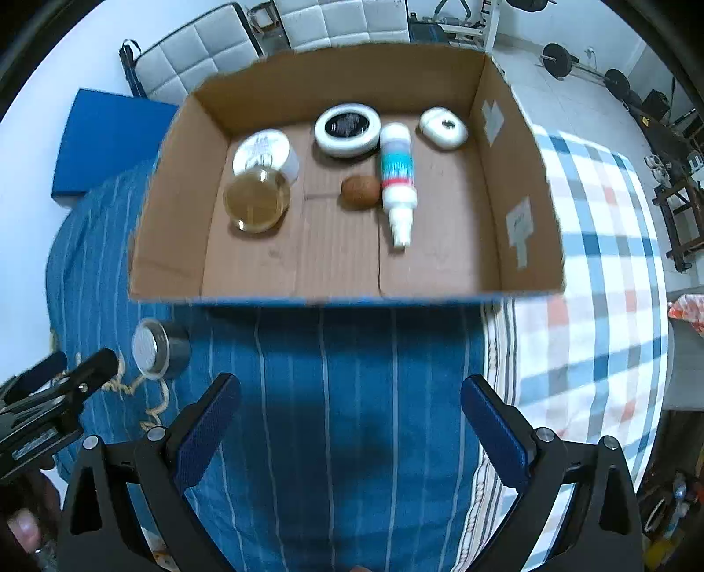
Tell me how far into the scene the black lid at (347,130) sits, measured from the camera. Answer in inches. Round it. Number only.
10
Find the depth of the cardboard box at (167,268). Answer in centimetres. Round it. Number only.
23
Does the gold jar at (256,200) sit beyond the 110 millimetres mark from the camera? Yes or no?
yes
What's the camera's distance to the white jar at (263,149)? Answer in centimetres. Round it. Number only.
25
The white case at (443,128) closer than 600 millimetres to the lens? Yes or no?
yes
